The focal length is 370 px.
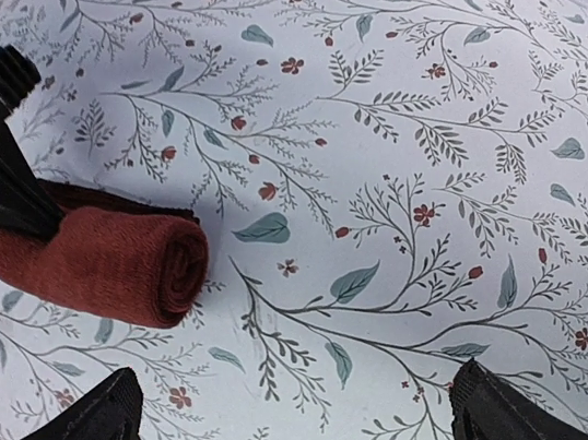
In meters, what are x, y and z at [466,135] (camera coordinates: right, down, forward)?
(0.116, -0.056, 0.228)

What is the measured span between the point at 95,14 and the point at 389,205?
1.131 feet

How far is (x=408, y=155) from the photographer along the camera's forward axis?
0.747 ft

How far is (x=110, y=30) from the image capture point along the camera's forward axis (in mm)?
295

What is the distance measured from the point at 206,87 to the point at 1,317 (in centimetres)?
24.1

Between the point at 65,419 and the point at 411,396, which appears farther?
the point at 411,396

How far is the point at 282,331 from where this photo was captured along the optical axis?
204 mm

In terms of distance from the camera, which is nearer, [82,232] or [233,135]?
[82,232]

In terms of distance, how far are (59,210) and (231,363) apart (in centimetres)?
13.6

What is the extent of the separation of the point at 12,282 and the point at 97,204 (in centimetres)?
8.1

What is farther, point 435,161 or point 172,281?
point 435,161

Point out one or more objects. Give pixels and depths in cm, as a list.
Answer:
- roll [105,258]: 16.5 cm

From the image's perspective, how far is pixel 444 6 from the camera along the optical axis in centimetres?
26.6

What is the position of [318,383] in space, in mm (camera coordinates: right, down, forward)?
(14, 91, 193)

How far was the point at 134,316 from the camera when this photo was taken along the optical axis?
16.7cm

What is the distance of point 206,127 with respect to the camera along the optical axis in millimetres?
248

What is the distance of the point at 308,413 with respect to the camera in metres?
0.189

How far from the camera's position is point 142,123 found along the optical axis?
0.838 feet
